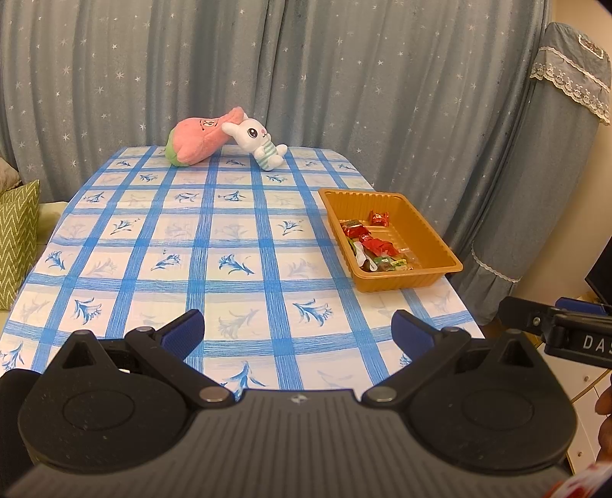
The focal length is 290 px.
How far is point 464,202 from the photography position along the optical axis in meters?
1.376

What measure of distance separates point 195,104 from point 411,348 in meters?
1.050

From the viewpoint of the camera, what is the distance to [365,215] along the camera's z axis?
638 mm

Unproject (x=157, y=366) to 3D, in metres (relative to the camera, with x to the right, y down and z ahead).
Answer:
(-0.042, 0.033, 0.068)

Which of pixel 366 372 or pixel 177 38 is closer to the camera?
pixel 366 372

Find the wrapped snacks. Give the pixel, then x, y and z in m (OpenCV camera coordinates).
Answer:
[373, 245], at (0.127, -0.007, 0.533)

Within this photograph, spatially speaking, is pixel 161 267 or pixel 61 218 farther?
pixel 61 218

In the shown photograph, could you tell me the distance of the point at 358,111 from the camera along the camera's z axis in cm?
100.0

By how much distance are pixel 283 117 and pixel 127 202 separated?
613 millimetres

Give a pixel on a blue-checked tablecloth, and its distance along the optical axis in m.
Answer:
(214, 245), 0.501 m

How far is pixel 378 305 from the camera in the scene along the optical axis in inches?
17.61

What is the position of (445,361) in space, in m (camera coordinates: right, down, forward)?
(0.041, 0.033, 0.073)

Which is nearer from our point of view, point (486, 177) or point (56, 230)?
point (56, 230)

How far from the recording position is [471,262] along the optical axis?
1350mm

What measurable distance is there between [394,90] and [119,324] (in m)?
1.099

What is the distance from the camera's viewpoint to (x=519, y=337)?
74 millimetres

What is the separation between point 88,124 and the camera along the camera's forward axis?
2.470ft

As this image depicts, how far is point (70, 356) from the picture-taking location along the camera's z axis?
63 millimetres

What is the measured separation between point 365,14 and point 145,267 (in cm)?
103.9

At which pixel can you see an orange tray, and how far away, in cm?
(428, 277), 45.9 cm
